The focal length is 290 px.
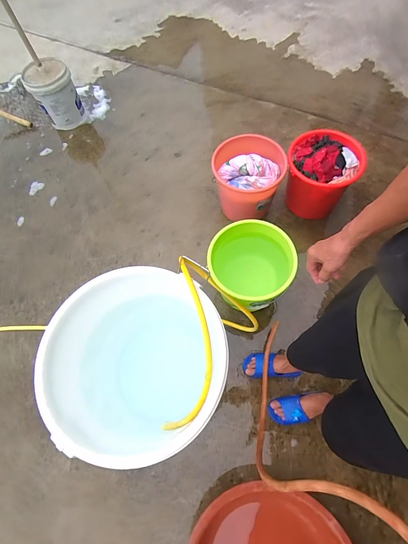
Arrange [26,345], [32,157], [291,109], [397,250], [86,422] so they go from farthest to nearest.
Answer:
[291,109], [32,157], [26,345], [86,422], [397,250]

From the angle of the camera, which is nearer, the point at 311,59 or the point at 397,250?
the point at 397,250

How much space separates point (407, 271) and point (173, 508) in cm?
117.1

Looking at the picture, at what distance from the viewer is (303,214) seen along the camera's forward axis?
62.15 inches

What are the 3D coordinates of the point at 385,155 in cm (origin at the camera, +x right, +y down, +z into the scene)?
(108.2, -69.7, 170.7)

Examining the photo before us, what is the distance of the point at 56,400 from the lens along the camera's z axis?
83.7 cm

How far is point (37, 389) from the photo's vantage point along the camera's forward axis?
814 millimetres

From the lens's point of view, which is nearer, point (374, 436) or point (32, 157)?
point (374, 436)

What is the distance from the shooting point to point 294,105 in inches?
77.63

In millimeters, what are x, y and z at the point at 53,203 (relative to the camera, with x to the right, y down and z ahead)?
(-834, -378, 1584)

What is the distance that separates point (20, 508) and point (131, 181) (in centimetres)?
155.6

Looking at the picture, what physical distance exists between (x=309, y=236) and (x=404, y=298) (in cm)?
124.8

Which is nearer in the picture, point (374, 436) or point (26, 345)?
point (374, 436)

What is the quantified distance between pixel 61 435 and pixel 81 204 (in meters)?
1.211

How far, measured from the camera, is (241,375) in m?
1.237

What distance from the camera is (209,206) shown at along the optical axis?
1.595 m

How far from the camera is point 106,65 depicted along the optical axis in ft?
7.003

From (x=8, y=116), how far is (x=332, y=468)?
2404 mm

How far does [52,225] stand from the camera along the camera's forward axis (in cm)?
155.2

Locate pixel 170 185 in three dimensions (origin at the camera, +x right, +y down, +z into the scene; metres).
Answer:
(-0.197, -0.507, 1.682)

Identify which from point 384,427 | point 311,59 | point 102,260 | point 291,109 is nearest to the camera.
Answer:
point 384,427

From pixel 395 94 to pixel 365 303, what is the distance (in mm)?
2160

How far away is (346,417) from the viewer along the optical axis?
0.771m
